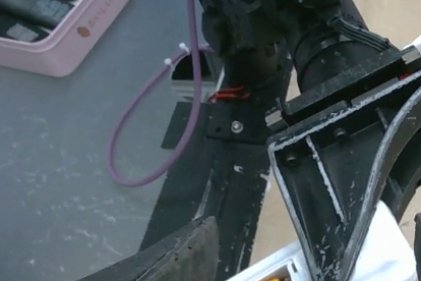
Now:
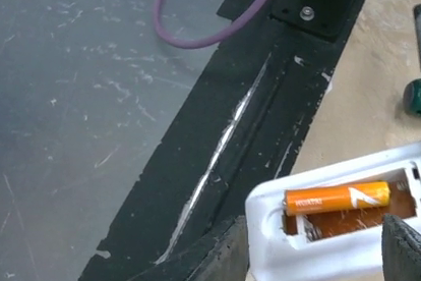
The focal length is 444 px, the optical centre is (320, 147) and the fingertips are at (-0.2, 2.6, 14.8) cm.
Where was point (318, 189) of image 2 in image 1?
out of view
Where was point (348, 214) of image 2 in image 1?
out of view
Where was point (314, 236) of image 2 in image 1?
out of view
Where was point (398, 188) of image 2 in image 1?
out of view
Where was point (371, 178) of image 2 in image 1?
[266, 278]
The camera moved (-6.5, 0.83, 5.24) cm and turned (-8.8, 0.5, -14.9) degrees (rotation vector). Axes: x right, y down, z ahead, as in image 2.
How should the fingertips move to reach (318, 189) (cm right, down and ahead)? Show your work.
Match in image 1: out of view, so can't triangulate
Depth ~ 18.1 cm
Right of the camera = (x - centre x) * depth / focal length = (318 - 320) * 18.1 / 444 = -0.1 cm
Down from the camera = (y - centre y) * depth / focal length = (189 - 147) * 18.1 / 444 = 1.7 cm
Offset = (right, down, depth) - fingertips = (-0.1, 1.7, 18.1) - (-0.2, 2.6, 14.8) = (0.1, -0.9, 3.3) cm
If I closed now, would that point be between the fingertips? no
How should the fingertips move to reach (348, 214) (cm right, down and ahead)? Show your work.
Match in image 1: out of view, so can't triangulate
Depth ~ 18.3 cm
Right of the camera = (x - centre x) * depth / focal length = (348 - 320) * 18.3 / 444 = 1.2 cm
Down from the camera = (y - centre y) * depth / focal length = (214 - 147) * 18.3 / 444 = 2.8 cm
Offset = (right, down, depth) - fingertips = (1.2, 2.8, 18.3) - (-0.2, 2.6, 14.8) = (1.4, 0.2, 3.5) cm
If I closed now, would that point be between the fingertips? no
